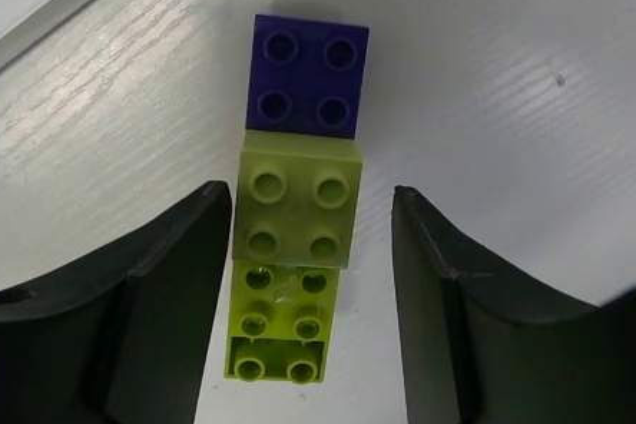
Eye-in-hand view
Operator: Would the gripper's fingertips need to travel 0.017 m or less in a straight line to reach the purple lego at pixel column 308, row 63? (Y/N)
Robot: N.
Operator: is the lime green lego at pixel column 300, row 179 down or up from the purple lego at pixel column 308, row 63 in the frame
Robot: Down.
